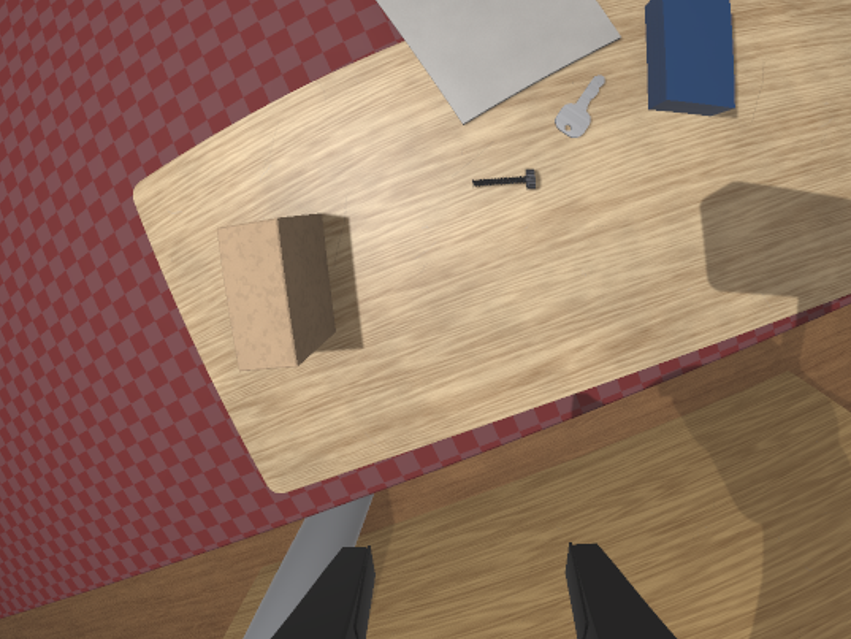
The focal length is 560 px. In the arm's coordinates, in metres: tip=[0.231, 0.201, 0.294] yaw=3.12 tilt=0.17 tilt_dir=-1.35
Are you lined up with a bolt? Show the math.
Bolt: pixel (506, 179)
Spot straight below the gripper: (481, 336)
Error right in the image ≈ 0.015 m
Error up in the image ≈ 0.094 m
Image right, in the arm's axes = (cos(yaw), sin(yaw)) = (cos(3.12), sin(3.12)) = (-1.000, 0.022)
Image up, in the arm's axes = (-sin(yaw), cos(yaw)) = (-0.022, -1.000)
Move = error right × image right + error up × image up = 0.015 × (-1.000, 0.022) + 0.094 × (-0.022, -1.000) = (-0.017, -0.094) m
Target = tip + move = (0.231, 0.201) + (-0.017, -0.094) = (0.214, 0.107) m
Distance to move = √((-0.017)² + (-0.094)²) = 0.096 m
Lined up (within 0.02 m)? 0.096 ≥ 0.02, so no
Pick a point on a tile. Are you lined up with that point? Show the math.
Tile: pixel (492, 29)
Spot straight below the gripper: (481, 336)
Error right in the image ≈ 0.008 m
Error up in the image ≈ 0.184 m
Image right, in the arm's axes = (cos(yaw), sin(yaw)) = (cos(3.12), sin(3.12)) = (-1.000, 0.022)
Image up, in the arm's axes = (-sin(yaw), cos(yaw)) = (-0.022, -1.000)
Move = error right × image right + error up × image up = 0.008 × (-1.000, 0.022) + 0.184 × (-0.022, -1.000) = (-0.012, -0.184) m
Target = tip + move = (0.231, 0.201) + (-0.012, -0.184) = (0.219, 0.017) m
Distance to move = √((-0.012)² + (-0.184)²) = 0.184 m
Lined up (within 0.02 m)? 0.184 ≥ 0.02, so no
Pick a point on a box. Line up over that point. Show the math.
Box: pixel (276, 290)
Spot straight below the gripper: (481, 336)
Error right in the image ≈ -0.097 m
Error up in the image ≈ 0.043 m
Image right, in the arm's axes = (cos(yaw), sin(yaw)) = (cos(3.12), sin(3.12)) = (-1.000, 0.022)
Image up, in the arm's axes = (-sin(yaw), cos(yaw)) = (-0.022, -1.000)
Move = error right × image right + error up × image up = -0.097 × (-1.000, 0.022) + 0.043 × (-0.022, -1.000) = (0.096, -0.045) m
Target = tip + move = (0.231, 0.201) + (0.096, -0.045) = (0.327, 0.156) m
Distance to move = √(0.096² + (-0.045)²) = 0.106 m
Lined up before the move (within 0.02 m)? 0.106 ≥ 0.02, so no
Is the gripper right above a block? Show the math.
Block: pixel (690, 53)
Spot straight below the gripper: (481, 336)
Error right in the image ≈ 0.113 m
Error up in the image ≈ 0.168 m
Image right, in the arm's axes = (cos(yaw), sin(yaw)) = (cos(3.12), sin(3.12)) = (-1.000, 0.022)
Image up, in the arm's axes = (-sin(yaw), cos(yaw)) = (-0.022, -1.000)
Move = error right × image right + error up × image up = 0.113 × (-1.000, 0.022) + 0.168 × (-0.022, -1.000) = (-0.117, -0.166) m
Target = tip + move = (0.231, 0.201) + (-0.117, -0.166) = (0.114, 0.035) m
Distance to move = √((-0.117)² + (-0.166)²) = 0.203 m
Lined up (within 0.02 m)? 0.203 ≥ 0.02, so no
